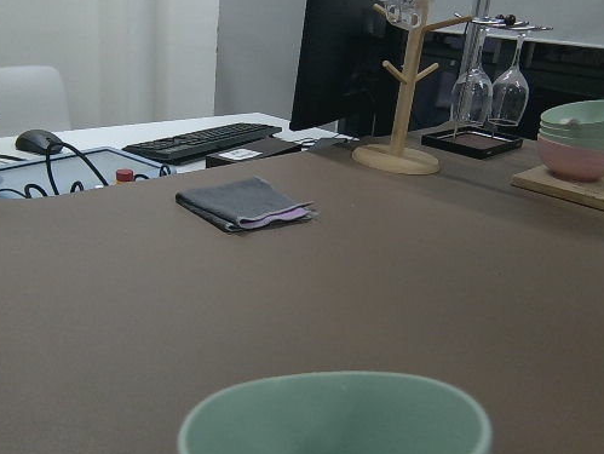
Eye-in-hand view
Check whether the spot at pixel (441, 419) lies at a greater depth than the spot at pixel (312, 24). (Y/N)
N
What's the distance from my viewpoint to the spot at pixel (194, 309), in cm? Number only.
45.1
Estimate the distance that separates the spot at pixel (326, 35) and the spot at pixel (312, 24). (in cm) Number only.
5.5
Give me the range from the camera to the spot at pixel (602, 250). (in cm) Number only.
66.6
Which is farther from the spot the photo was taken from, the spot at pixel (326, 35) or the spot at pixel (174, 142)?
spot at pixel (174, 142)
